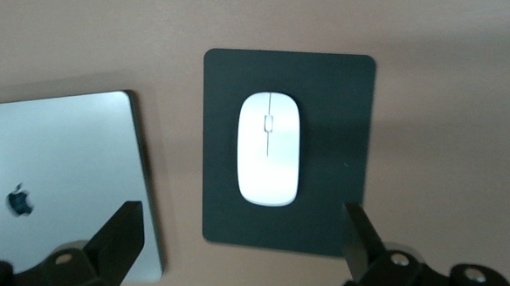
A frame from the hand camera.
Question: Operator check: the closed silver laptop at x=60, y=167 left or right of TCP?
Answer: Left

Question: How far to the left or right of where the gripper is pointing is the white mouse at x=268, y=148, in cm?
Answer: Right by 1.4 cm

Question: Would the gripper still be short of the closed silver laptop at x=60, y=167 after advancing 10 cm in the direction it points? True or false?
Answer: True

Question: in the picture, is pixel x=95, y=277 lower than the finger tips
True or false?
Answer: True

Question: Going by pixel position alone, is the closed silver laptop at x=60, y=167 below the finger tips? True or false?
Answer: False

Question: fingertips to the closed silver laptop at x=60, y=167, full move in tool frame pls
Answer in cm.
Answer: Left by 20.6 cm, down by 3.5 cm, forward by 19.0 cm

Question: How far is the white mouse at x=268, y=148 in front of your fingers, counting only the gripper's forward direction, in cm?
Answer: 15.3 cm

